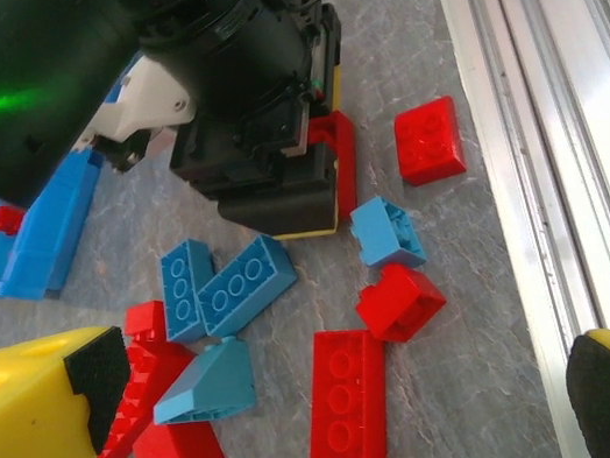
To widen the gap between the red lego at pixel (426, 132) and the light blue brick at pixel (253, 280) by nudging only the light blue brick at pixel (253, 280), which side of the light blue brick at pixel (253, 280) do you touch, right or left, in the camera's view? right
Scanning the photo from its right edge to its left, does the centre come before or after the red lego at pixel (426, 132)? after
